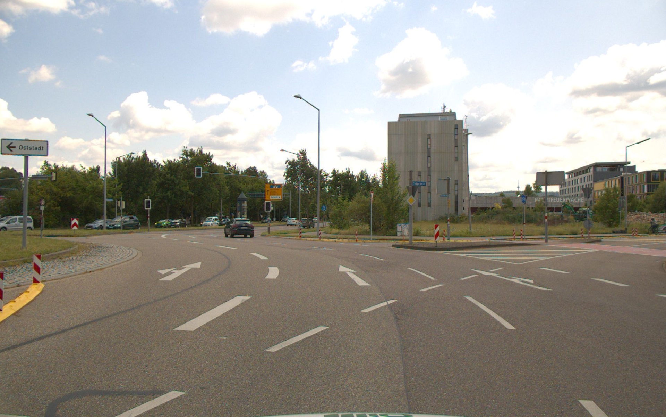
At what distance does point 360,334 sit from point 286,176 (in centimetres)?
7200

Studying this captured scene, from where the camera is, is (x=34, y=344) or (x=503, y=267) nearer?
(x=34, y=344)

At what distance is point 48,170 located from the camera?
7053 centimetres

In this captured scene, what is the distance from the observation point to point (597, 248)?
1077 inches

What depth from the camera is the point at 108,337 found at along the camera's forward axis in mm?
6353

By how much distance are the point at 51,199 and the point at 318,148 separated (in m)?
46.9

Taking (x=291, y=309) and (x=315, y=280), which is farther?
(x=315, y=280)

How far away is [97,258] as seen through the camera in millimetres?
15785

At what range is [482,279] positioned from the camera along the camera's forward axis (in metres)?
13.3

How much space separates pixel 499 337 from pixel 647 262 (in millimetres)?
15815

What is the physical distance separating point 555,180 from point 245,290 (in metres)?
28.4

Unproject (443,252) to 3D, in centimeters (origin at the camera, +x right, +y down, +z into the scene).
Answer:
(431, 187, 2310)

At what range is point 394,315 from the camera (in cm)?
819

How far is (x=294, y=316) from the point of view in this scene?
7.88 metres

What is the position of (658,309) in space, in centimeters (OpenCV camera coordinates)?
(529, 164, 925)

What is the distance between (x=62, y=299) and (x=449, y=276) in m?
8.56

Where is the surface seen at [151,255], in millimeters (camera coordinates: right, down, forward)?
(-6107, 1563, 18293)

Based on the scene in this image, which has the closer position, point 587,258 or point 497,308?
point 497,308

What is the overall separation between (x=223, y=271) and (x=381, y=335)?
7.60m

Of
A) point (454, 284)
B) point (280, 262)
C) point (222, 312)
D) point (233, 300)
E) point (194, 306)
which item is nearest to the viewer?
point (222, 312)

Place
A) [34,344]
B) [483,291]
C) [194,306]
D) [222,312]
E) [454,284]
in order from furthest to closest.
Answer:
[454,284]
[483,291]
[194,306]
[222,312]
[34,344]

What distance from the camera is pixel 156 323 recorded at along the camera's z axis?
23.8ft

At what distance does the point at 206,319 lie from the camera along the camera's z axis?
7.50m
